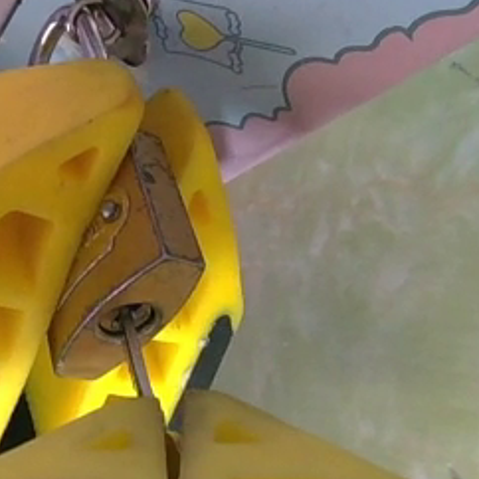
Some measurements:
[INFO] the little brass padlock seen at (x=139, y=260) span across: 1.7 cm
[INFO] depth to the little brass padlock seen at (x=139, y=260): 10.4 cm
